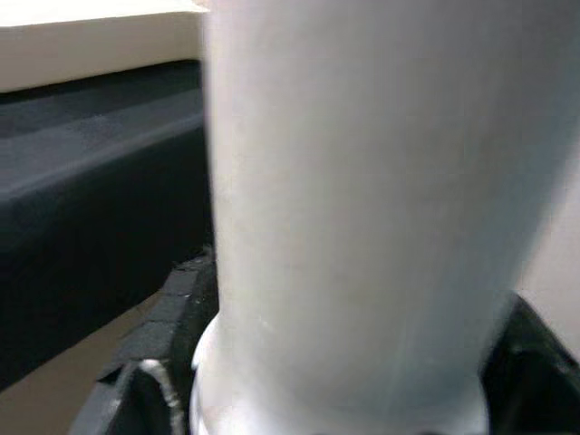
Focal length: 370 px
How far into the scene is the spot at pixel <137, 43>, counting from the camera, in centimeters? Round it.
25 cm
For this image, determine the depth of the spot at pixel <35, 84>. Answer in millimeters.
222 mm
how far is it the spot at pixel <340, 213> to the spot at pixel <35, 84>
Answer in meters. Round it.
0.25 m
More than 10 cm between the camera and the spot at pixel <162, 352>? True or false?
False
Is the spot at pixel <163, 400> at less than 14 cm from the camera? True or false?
True
